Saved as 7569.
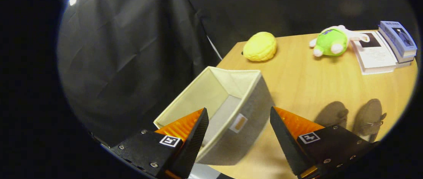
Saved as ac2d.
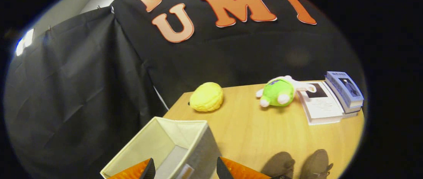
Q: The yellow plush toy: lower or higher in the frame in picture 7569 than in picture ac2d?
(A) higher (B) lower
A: (A) higher
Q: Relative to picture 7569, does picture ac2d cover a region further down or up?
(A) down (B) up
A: (B) up
